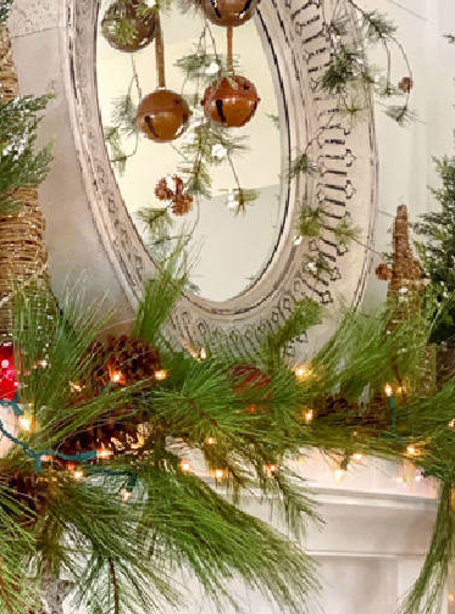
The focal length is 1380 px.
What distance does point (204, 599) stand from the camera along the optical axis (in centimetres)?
171

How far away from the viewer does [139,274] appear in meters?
1.61

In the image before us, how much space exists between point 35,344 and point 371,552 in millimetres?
871

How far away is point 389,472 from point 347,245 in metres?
0.36

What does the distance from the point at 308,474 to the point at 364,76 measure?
68 centimetres

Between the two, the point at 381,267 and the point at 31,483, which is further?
the point at 381,267

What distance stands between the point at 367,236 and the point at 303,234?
122 mm

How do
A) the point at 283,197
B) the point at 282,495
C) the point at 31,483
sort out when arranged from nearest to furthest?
the point at 31,483
the point at 282,495
the point at 283,197

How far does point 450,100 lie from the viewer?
2462mm

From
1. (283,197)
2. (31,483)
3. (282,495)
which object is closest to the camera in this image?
(31,483)

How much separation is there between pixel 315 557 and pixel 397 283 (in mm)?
429

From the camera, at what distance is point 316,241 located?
79.0 inches

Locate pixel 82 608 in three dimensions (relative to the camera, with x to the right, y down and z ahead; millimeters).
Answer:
(-160, 333, 1510)

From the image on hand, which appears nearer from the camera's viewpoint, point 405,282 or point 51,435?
point 51,435

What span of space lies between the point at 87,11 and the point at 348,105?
556 mm

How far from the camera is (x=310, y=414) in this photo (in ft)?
5.10

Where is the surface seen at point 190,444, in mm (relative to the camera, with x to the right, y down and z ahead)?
(-37, 137, 1380)

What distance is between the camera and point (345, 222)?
80.2 inches

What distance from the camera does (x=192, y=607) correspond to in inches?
68.1

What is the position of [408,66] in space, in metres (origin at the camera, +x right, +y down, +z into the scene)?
(0.31, -0.41, 2.39)

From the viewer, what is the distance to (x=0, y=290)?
56.7 inches

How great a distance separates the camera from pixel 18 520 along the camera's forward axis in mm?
1203

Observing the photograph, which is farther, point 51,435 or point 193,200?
point 193,200
